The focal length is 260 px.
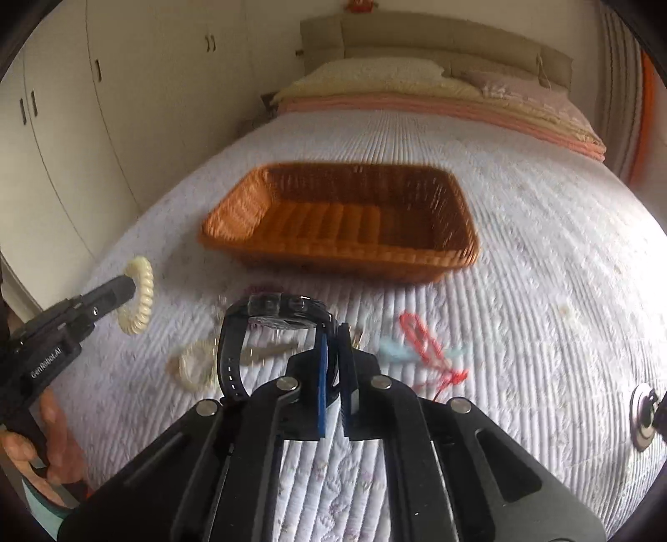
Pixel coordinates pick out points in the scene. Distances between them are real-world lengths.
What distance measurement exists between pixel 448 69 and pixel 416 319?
5.283ft

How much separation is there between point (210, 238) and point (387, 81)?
108.5 centimetres

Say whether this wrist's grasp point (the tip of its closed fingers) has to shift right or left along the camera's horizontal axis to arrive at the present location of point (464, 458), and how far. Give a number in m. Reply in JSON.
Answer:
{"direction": "right", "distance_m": 0.034}

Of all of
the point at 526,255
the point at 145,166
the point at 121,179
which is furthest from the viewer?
the point at 145,166

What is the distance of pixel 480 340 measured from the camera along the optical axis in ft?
0.652

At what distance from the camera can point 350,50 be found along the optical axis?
1.164 metres

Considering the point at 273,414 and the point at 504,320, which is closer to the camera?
the point at 273,414

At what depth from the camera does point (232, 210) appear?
29.9 cm

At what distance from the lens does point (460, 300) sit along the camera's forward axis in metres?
0.232

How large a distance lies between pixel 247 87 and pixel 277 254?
2025mm

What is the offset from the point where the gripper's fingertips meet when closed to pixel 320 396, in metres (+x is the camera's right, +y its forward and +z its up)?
(-0.005, -0.052, -0.004)

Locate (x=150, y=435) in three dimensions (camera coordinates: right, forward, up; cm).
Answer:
(-16.6, 15.3, -15.0)

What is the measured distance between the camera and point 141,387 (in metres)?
0.187

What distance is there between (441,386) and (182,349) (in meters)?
0.242

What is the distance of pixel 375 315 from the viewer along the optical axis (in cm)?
23.3

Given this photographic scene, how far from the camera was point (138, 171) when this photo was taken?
932 mm

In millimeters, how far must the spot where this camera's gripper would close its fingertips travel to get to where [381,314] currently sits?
113

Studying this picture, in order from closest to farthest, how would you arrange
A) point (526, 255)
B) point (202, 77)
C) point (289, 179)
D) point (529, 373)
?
1. point (529, 373)
2. point (526, 255)
3. point (289, 179)
4. point (202, 77)

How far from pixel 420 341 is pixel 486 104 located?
113.7 centimetres

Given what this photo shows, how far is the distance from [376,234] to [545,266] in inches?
9.14

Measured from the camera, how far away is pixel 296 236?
303 mm

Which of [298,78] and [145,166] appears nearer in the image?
[145,166]

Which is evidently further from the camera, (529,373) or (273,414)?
(529,373)

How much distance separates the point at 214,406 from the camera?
6.6 cm

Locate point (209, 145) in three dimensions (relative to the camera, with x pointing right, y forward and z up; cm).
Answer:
(-79.5, 138.3, 81.1)

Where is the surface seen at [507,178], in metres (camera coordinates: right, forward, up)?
(0.366, 0.422, 0.194)

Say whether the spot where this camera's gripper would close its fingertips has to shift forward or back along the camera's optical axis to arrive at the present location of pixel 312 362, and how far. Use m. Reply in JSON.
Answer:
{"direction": "back", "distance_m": 0.036}
